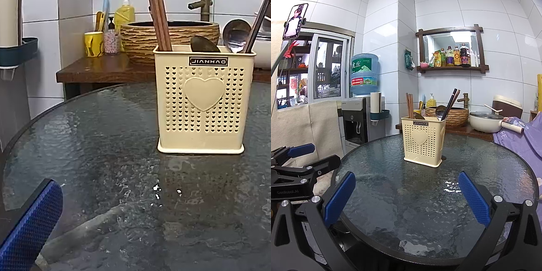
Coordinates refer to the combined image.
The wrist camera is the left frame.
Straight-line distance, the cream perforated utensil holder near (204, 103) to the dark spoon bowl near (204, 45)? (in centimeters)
8.3 cm

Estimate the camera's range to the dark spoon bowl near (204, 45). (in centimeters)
38.0 cm

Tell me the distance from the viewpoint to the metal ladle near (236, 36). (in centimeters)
42.7 cm

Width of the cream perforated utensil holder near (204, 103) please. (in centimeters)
13.0 cm

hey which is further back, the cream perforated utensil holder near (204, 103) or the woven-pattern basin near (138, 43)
the woven-pattern basin

